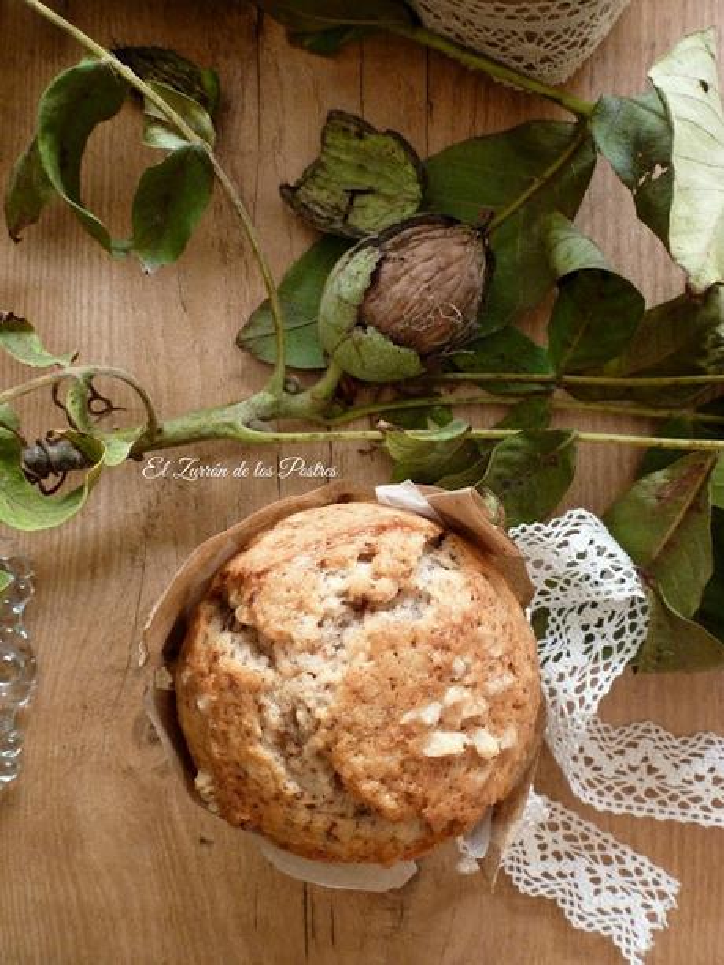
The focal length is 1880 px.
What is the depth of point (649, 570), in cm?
42.7
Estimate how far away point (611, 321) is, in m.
0.421
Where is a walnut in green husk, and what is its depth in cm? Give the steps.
Position in the image: (403, 298)
Endpoints: (332, 358), (482, 232)
Apparent size = √((482 - 332)² + (358 - 232)²) = 196 px
Physical size ≈ 4.3 cm
Depth = focal length × physical size / apparent size = 1880 × 4.3 / 196 = 41.2 cm
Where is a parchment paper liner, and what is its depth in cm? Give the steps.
Position in the image: (232, 543)
Endpoints: (162, 597), (543, 726)
Apparent size = √((543 - 162)² + (726 - 597)²) = 402 px
Physical size ≈ 8.6 cm
Depth = focal length × physical size / apparent size = 1880 × 8.6 / 402 = 40.2 cm
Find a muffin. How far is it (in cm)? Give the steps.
Position in the image: (358, 685)
Endpoints: (181, 726), (534, 641)
Apparent size = √((534 - 181)² + (726 - 641)²) = 363 px
Physical size ≈ 7.4 cm
Depth = focal length × physical size / apparent size = 1880 × 7.4 / 363 = 38.3 cm
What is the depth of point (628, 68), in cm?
45.0
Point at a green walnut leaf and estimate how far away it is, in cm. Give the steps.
Position in the image: (506, 184)
Endpoints: (499, 328), (523, 125)
Apparent size = √((523 - 499)² + (328 - 125)²) = 204 px
Physical size ≈ 4.8 cm
Depth = focal length × physical size / apparent size = 1880 × 4.8 / 204 = 44.2 cm
